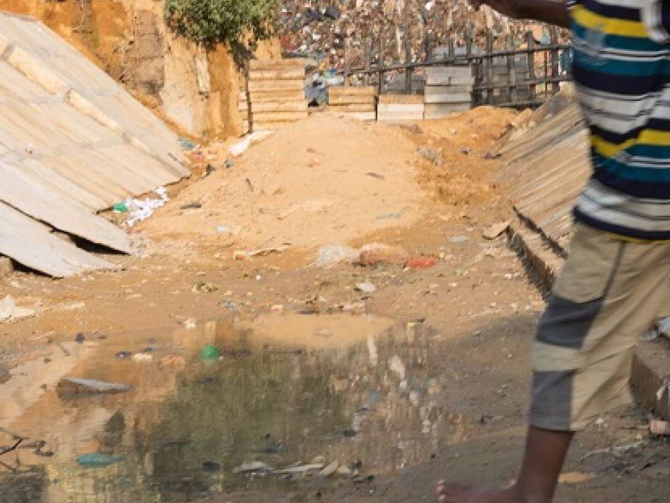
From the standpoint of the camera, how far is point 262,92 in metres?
17.3

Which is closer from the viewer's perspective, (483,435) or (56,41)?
(483,435)

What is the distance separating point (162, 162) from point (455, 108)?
6.46m

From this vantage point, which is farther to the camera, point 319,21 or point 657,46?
point 319,21

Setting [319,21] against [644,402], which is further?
[319,21]

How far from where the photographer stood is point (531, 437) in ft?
8.30

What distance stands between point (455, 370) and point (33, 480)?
6.78ft

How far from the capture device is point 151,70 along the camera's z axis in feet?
54.2

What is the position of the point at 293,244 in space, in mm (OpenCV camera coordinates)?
(-304, -52, 9769)

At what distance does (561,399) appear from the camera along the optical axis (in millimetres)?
2472

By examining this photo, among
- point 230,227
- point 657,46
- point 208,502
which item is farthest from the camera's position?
point 230,227

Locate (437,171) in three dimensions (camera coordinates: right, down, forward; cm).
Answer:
(96, -75, 1240)

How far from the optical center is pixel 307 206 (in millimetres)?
10729

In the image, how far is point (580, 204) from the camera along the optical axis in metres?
2.46

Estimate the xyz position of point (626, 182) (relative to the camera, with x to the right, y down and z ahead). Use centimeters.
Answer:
(52, -12, 237)

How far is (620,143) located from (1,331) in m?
4.58

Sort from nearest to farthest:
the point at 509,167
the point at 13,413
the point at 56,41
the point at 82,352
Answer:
the point at 13,413
the point at 82,352
the point at 509,167
the point at 56,41

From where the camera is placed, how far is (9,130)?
33.6 feet

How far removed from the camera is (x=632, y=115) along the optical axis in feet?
7.64

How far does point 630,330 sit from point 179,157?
11935 millimetres

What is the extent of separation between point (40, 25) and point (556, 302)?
13372 millimetres

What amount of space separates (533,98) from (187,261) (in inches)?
436

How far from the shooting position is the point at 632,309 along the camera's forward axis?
248cm
